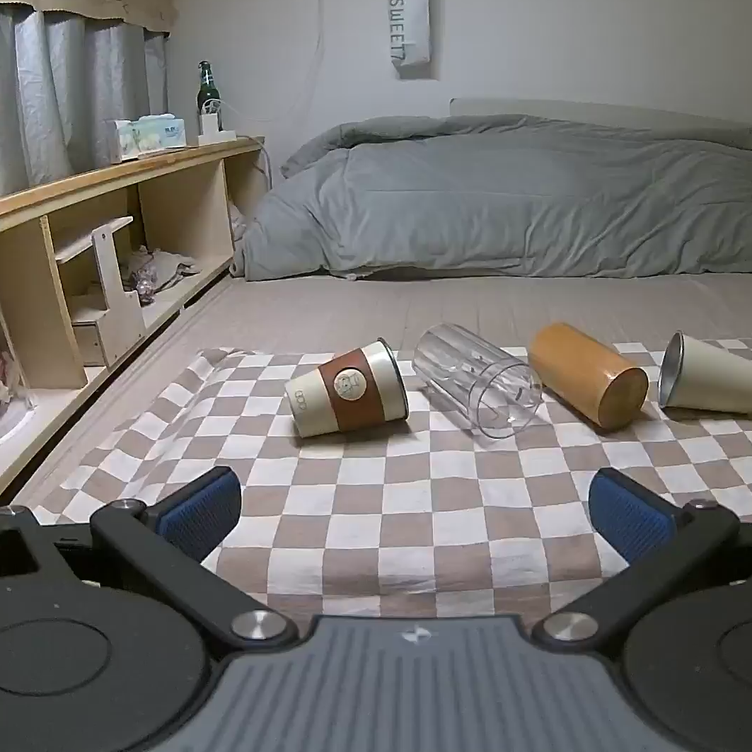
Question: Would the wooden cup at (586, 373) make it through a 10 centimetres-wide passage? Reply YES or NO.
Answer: YES

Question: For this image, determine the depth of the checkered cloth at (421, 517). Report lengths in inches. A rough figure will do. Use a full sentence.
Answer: Seen from the camera, the checkered cloth at (421, 517) lies at a depth of 16 inches.

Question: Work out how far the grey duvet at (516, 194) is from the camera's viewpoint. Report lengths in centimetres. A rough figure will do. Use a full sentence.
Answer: The grey duvet at (516, 194) appears at a camera distance of 120 centimetres.

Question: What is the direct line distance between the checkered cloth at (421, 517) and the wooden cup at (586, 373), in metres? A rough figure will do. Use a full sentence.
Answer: The wooden cup at (586, 373) lies at a distance from the checkered cloth at (421, 517) of about 0.21 metres.

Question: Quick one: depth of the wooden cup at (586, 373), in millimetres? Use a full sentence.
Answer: The camera sees the wooden cup at (586, 373) at a depth of 485 millimetres.

